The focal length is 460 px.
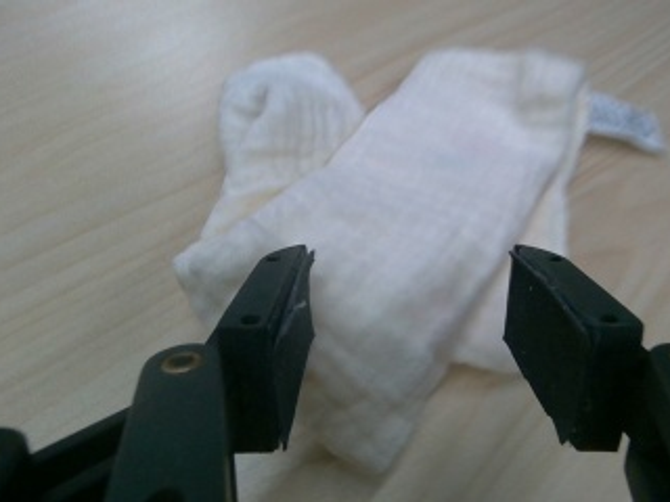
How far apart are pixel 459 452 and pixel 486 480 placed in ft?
0.036

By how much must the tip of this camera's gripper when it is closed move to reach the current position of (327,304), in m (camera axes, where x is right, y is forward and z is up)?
(-0.019, -0.007, -0.005)

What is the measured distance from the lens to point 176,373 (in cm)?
6.6

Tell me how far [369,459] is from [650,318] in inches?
4.64

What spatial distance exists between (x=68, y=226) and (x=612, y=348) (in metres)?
0.172

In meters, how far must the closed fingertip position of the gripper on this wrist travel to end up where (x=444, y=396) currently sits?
0.054

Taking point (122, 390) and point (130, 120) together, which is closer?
point (122, 390)

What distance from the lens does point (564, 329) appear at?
7.3 cm

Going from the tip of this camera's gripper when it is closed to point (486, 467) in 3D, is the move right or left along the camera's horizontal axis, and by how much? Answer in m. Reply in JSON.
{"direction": "right", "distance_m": 0.029}

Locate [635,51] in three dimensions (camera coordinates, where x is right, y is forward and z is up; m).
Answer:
(0.168, 0.241, 0.112)

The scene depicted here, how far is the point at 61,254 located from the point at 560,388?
0.526 ft

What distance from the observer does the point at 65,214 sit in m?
0.170

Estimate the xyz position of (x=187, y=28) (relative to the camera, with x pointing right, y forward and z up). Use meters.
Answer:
(-0.070, 0.223, 0.107)

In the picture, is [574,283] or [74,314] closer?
[574,283]

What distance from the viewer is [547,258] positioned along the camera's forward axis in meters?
0.091

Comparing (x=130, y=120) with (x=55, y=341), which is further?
(x=130, y=120)

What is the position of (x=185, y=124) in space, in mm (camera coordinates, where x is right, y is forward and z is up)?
(-62, 194, 53)

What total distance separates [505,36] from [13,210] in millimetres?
240

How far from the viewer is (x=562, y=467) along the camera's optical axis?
0.136 metres

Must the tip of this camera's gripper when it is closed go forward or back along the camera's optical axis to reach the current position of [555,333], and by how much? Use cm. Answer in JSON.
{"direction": "back", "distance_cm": 3.7}

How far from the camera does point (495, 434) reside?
140mm

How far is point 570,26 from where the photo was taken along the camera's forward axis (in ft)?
0.812

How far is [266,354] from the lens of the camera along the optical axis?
7.1cm

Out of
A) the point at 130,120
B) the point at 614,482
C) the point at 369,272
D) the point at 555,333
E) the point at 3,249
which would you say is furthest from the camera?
the point at 130,120

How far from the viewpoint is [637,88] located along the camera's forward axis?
22.6cm

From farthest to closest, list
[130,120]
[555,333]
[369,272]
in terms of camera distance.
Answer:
[130,120] → [369,272] → [555,333]
